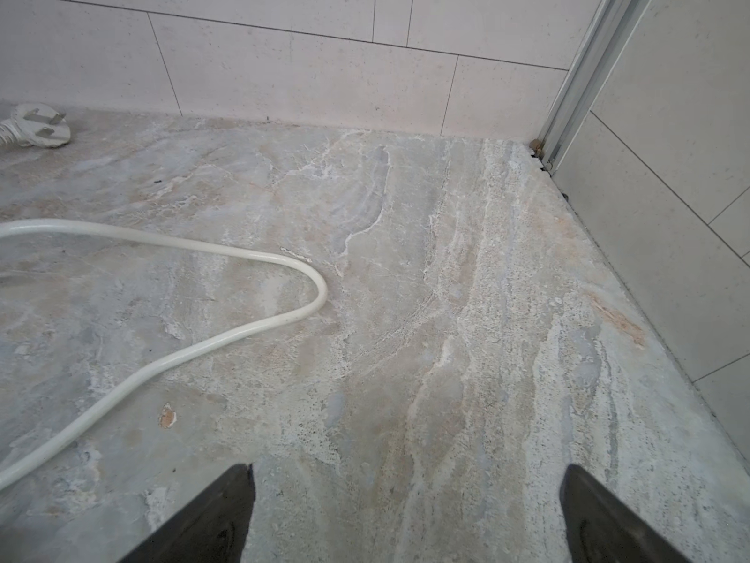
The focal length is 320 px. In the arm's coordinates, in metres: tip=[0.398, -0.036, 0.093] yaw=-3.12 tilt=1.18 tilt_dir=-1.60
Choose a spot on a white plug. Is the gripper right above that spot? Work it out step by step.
White plug: pixel (35, 125)
Spot straight below the gripper: (381, 523)
Gap right in the picture: about -0.333 m
Gap up in the picture: about 0.272 m
Picture right, in the arm's axes = (cos(yaw), sin(yaw)) = (cos(-3.12), sin(-3.12)) = (-1.000, -0.022)
Picture up, in the arm's axes = (-sin(yaw), cos(yaw)) = (0.022, -1.000)
Move = gap right * picture right + gap up * picture up = -0.333 * (-1.000, -0.022) + 0.272 * (0.022, -1.000) = (0.339, -0.265) m
Target = tip + move = (0.398, -0.036) + (0.339, -0.265) = (0.737, -0.301) m
Length of the move = sqrt(0.339^2 + (-0.265)^2) = 0.430 m
Lined up (within 0.02 m)? 0.430 >= 0.02, so no
